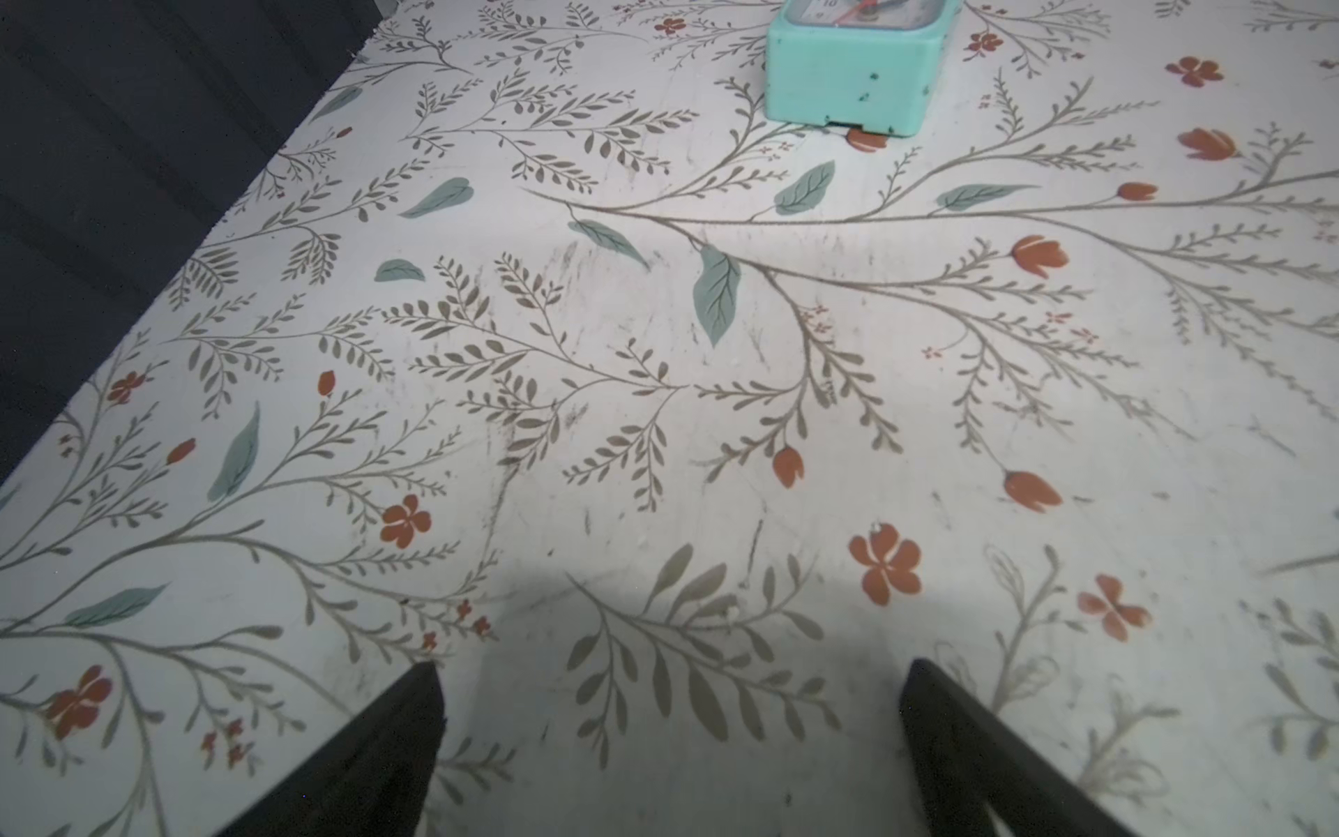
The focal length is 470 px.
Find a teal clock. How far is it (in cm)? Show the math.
Pixel: (853, 65)
Edges: (765, 66), (938, 69)
Apparent size = sqrt((938 - 765)**2 + (69 - 66)**2) = 173 px
Physical size ~ 5.8 cm
Distance = focal length * physical size / apparent size = 470 * 5.8 / 173 = 15.8 cm
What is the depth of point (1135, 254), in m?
0.139
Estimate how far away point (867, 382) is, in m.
0.133
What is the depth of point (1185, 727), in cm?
9.0
